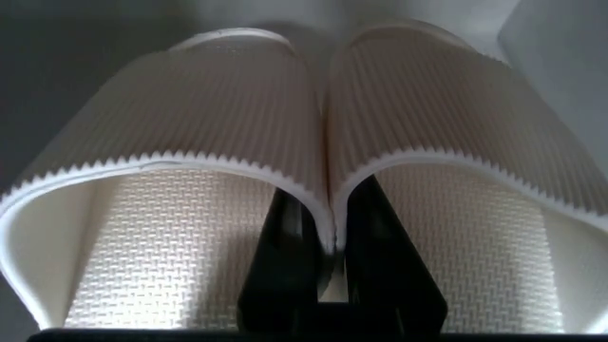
Can you tell if point x=488, y=15 is more than 55 cm away from the camera?
A. No B. Yes
A

What distance separates point x=179, y=15 from point x=482, y=28?
A. 14 cm B. 24 cm
B

does point x=166, y=21 exceed 10 cm in distance from the camera
A. No B. Yes
B

Estimate the distance between the camera and point x=482, y=28.
A. 25 cm B. 43 cm
A

Depth reading at point x=179, y=15?
A. 46 cm B. 25 cm
B

Q: distance between point x=166, y=21 and point x=488, y=15?
A. 26 cm B. 37 cm
A

